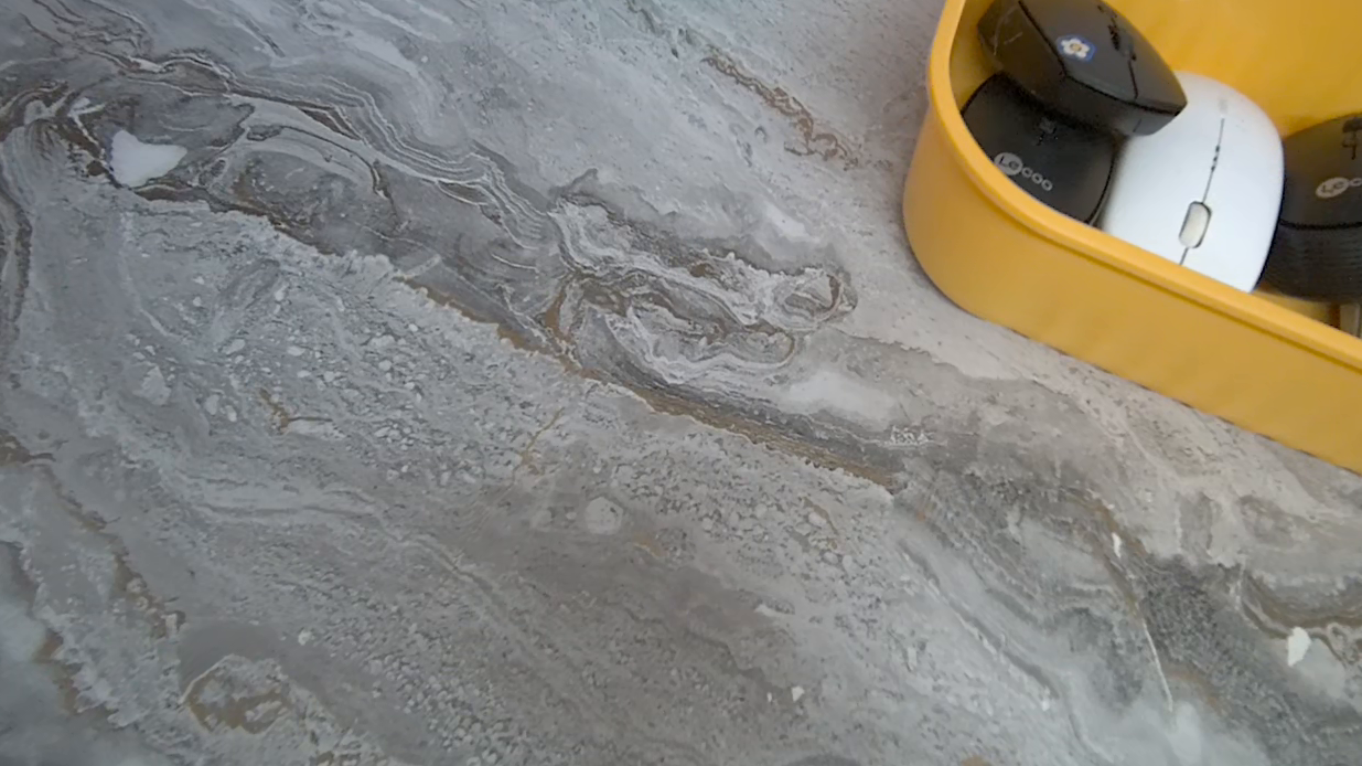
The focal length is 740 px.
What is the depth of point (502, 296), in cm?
22.9
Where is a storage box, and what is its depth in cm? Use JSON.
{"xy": [1255, 14], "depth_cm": 28.3}
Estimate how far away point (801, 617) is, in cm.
20.5
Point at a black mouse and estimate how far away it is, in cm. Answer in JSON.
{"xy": [1049, 152], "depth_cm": 24.5}
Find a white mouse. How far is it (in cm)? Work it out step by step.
Pixel: (1197, 180)
Edges: (1126, 142), (1278, 206)
Apparent size = √((1278 - 1126)² + (206 - 142)²) = 165 px
Physical size ≈ 5.5 cm
Depth = focal length × physical size / apparent size = 740 × 5.5 / 165 = 24.7 cm
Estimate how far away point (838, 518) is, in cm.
21.8
